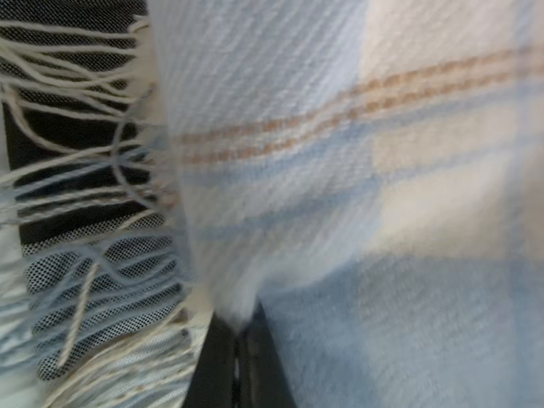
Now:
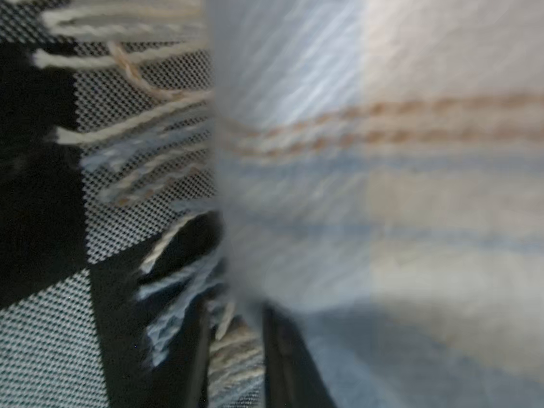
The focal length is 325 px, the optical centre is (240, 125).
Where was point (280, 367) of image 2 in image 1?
on the gripper
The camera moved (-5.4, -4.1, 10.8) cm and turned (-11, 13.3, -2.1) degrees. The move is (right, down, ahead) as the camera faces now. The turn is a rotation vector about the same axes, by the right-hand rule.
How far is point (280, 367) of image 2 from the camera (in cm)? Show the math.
Same point in image 1: it moves with the camera, so can't triangulate
Depth by eye ≈ 6.7 cm
